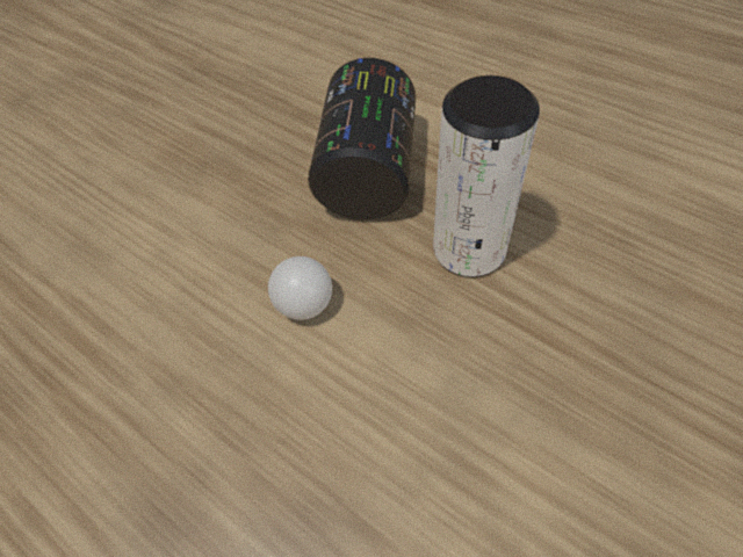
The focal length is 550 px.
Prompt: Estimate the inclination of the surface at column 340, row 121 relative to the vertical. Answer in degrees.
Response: 69

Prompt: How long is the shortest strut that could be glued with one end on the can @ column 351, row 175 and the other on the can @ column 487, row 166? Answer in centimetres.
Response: 2.6

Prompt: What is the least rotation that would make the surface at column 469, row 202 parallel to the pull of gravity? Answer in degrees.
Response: 0

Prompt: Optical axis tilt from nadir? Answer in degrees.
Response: 35

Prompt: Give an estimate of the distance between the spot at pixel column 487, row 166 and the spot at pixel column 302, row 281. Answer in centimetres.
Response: 13.4

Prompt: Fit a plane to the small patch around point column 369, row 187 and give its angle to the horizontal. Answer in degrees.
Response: 90

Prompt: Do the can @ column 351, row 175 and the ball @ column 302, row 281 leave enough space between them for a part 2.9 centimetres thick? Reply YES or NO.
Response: YES

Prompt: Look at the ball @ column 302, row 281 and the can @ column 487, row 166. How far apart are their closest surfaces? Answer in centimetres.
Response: 7.9

